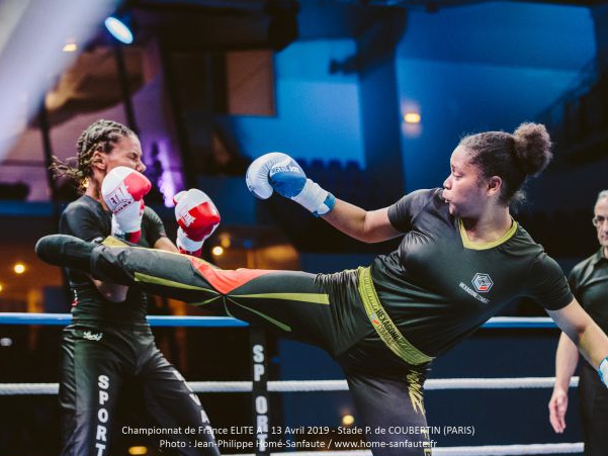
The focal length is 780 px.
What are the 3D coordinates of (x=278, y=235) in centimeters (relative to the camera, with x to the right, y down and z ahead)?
(-31, 9, 958)

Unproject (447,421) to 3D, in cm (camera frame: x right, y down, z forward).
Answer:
(168, 227, 919)

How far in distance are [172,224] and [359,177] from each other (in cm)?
296

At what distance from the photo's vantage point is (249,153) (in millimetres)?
9927

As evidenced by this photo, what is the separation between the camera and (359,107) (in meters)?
10.5

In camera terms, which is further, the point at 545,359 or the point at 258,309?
the point at 545,359

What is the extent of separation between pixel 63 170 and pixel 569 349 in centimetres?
176

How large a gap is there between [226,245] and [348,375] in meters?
7.24

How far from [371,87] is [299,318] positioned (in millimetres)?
8821

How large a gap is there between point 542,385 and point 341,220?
1305mm

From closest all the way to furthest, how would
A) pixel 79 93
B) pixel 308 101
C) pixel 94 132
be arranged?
1. pixel 94 132
2. pixel 79 93
3. pixel 308 101

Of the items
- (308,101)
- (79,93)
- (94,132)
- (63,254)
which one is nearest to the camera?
(63,254)

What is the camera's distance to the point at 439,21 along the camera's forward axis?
34.8ft

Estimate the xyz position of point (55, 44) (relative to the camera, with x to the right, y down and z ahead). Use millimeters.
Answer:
(-2070, -1523, 6500)

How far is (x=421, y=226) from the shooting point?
76.3 inches

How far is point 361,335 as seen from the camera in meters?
1.90

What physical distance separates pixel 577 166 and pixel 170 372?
31.0ft

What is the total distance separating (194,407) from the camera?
6.97ft

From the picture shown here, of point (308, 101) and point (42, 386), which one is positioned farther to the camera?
point (308, 101)

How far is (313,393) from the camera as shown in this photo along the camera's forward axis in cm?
879

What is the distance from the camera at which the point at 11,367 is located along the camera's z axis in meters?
7.08

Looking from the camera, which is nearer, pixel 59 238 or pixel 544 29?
pixel 59 238

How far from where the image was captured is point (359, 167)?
10327mm
